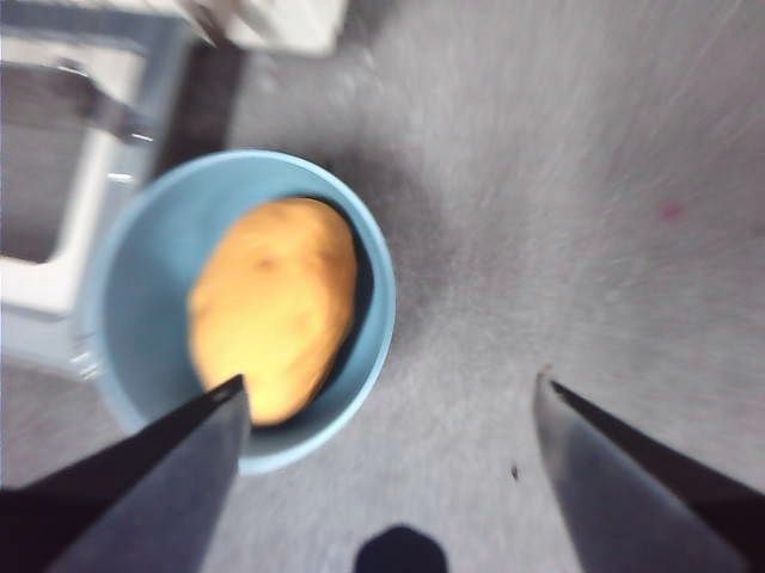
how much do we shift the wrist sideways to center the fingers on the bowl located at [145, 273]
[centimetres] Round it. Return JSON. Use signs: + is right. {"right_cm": -11}
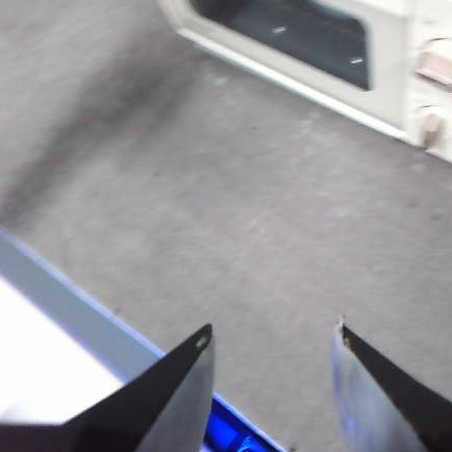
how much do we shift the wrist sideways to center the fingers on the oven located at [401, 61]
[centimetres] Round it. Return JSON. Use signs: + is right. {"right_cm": 10}
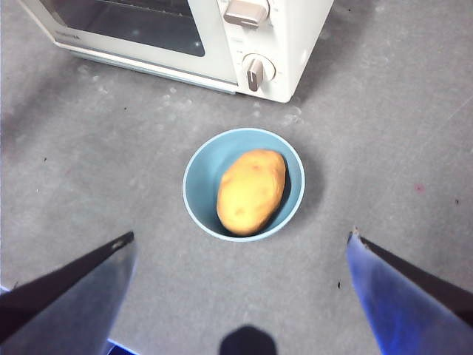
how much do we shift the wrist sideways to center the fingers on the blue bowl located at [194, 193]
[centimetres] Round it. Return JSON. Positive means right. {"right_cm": -5}
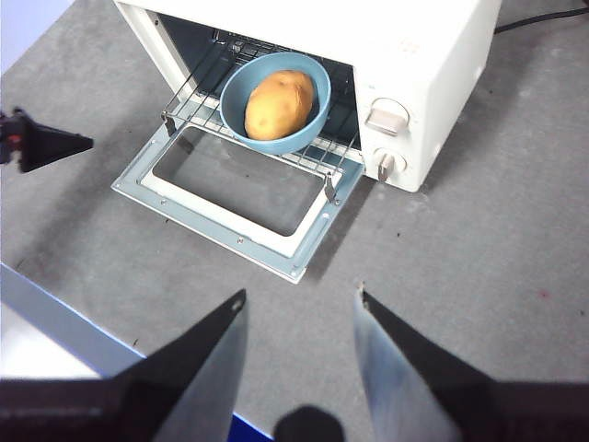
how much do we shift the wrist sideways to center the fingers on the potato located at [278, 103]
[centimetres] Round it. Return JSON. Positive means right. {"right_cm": -2}
